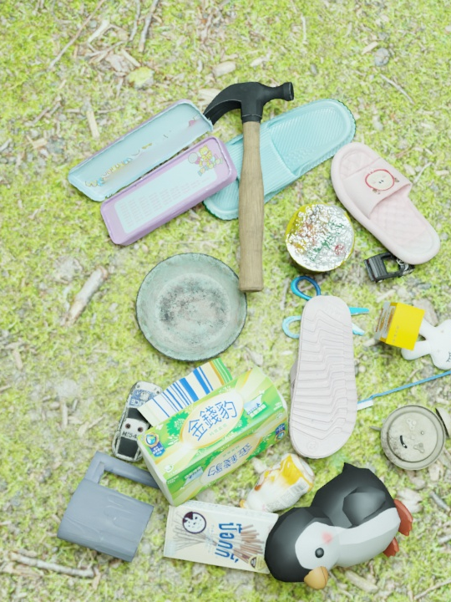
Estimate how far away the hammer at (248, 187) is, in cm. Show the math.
Edges: (277, 86), (243, 292)
Physical size parallel to the image plane: about 29.9 cm
Size in the image = sqrt((277 - 243)^2 + (292 - 86)^2) = 209 px
Focal length: about 770 px
Depth = focal length * physical size / size in the image = 770 * 29.9 / 209 = 110.2 cm
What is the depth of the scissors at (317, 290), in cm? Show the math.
Edges: (282, 331), (363, 331)
Physical size parallel to the image plane: about 12.1 cm
Size in the image = 363 - 282 = 81 px
Depth = focal length * physical size / size in the image = 770 * 12.1 / 81 = 115.0 cm
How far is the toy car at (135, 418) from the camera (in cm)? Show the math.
Edges: (147, 382), (124, 460)
Physical size parallel to the image plane: about 11.6 cm
Size in the image = sqrt((147 - 124)^2 + (460 - 382)^2) = 81 px
Depth = focal length * physical size / size in the image = 770 * 11.6 / 81 = 110.3 cm
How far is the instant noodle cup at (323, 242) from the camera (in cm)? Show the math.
Edges: (284, 237), (354, 237)
Physical size parallel to the image plane: about 10.1 cm
Size in the image = 354 - 284 = 70 px
Depth = focal length * physical size / size in the image = 770 * 10.1 / 70 = 111.1 cm
